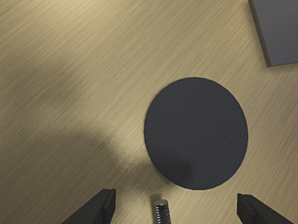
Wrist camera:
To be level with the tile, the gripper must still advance 103 mm.
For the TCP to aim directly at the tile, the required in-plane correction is 117 mm right and 116 mm up.
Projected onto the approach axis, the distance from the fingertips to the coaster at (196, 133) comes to 57 mm.
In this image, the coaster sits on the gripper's right.
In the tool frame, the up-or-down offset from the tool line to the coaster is 23 mm up.
